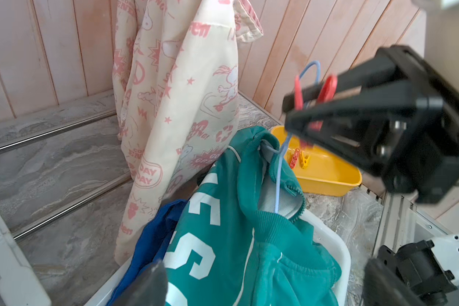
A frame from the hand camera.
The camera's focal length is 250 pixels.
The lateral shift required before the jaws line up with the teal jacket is 1.2 cm left.
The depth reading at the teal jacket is 23.8 cm.
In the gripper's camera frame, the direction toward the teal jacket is down.
